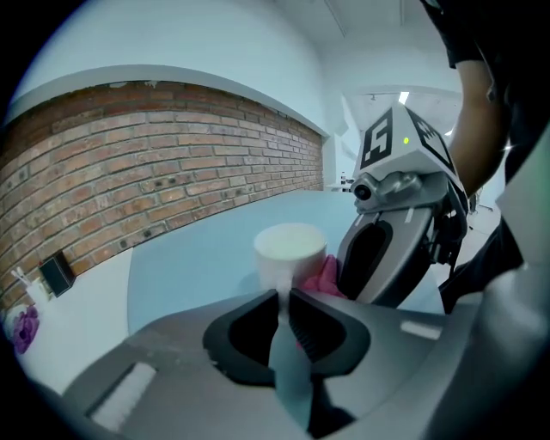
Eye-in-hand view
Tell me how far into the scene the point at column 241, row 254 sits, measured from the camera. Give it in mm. 290 mm.
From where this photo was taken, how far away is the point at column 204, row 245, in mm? 344 mm.
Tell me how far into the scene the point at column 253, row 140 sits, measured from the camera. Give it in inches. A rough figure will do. 29 in.
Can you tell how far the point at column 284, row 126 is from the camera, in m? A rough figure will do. 0.94 m.
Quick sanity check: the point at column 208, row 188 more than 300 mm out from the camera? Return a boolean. True
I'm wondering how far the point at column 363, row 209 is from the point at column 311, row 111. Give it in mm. 1409 mm.
